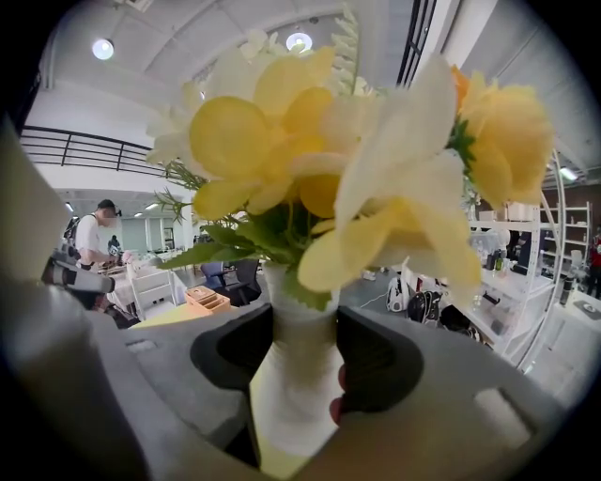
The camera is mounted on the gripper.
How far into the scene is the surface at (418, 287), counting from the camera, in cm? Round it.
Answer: 214 cm
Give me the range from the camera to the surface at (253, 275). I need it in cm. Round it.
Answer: 151 cm
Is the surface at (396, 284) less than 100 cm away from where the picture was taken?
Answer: no
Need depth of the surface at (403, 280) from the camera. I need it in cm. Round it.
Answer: 160 cm
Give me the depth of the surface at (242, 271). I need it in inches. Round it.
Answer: 65 in
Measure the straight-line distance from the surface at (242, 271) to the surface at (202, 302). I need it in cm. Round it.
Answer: 106 cm
